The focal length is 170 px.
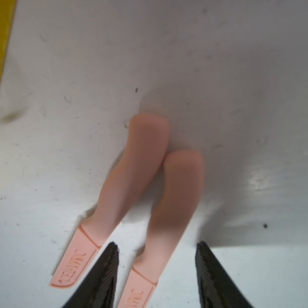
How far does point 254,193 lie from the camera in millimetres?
79

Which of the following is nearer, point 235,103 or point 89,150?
point 235,103

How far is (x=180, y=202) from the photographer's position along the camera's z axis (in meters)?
0.083

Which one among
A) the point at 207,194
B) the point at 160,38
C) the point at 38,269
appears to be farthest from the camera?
the point at 38,269

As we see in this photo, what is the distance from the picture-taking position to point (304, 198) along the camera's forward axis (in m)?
0.075

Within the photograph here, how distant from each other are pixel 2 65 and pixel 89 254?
0.357ft

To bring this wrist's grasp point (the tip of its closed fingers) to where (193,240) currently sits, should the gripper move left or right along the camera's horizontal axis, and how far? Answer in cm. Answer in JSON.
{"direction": "right", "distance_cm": 2.2}

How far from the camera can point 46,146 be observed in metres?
0.097

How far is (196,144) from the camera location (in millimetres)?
76

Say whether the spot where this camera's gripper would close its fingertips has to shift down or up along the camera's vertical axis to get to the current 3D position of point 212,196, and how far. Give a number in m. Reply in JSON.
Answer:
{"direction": "up", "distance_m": 0.031}

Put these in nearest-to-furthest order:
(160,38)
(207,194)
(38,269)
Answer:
(160,38), (207,194), (38,269)

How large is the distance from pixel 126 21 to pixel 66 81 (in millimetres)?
36

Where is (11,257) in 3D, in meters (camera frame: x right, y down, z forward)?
(-0.127, 0.086, 0.154)

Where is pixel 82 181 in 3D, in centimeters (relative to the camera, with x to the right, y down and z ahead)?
(-4.2, 1.5, 10.1)

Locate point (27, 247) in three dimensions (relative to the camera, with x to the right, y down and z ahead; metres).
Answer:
(-0.103, 0.070, 0.140)

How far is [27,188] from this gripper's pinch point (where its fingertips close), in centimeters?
9.0

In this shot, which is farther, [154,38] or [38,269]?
[38,269]

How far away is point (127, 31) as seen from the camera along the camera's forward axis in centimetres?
6.6

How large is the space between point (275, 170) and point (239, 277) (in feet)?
0.216

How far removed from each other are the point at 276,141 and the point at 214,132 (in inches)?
0.94

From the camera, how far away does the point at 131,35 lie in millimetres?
66

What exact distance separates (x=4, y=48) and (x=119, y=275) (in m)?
0.141

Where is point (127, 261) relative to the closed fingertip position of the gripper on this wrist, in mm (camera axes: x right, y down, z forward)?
(-19, 18, 22)

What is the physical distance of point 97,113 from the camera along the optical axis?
8.2cm

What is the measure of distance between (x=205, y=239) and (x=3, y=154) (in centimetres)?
12.9

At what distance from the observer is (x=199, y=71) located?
0.065 m

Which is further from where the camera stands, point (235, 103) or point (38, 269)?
point (38, 269)
